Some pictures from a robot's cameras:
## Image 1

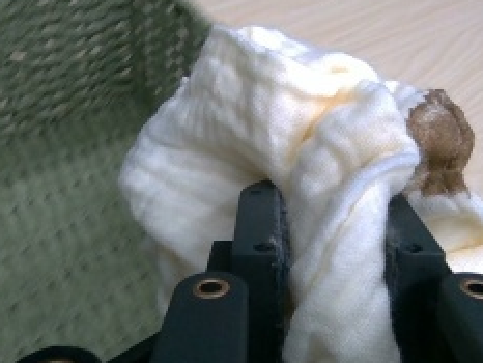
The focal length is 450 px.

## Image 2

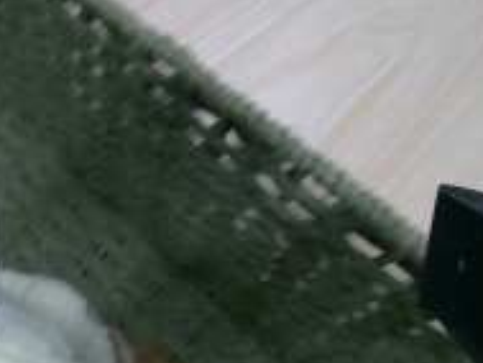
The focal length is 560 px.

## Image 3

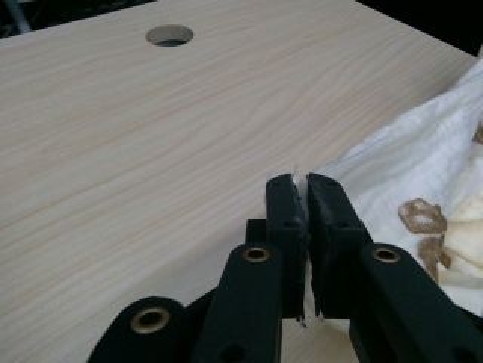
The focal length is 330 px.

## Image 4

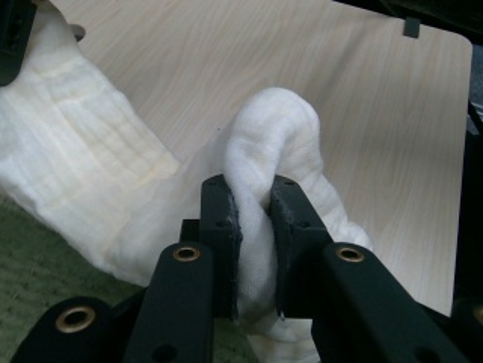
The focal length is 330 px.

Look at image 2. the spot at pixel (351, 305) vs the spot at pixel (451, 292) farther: The spot at pixel (351, 305).
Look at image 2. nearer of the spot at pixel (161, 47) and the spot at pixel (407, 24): The spot at pixel (161, 47).
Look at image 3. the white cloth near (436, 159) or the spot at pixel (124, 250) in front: The white cloth near (436, 159).
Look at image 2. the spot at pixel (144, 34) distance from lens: 5.7 inches.
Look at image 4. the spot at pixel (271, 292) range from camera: 3.5 inches.
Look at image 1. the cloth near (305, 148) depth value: 3.8 inches.
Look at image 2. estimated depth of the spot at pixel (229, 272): 8.0 inches.
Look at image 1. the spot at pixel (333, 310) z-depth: 3.0 inches.
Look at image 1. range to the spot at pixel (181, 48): 10.5 inches.
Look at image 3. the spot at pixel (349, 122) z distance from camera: 10.6 inches.
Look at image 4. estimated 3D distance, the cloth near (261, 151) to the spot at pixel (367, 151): 11.3 inches.
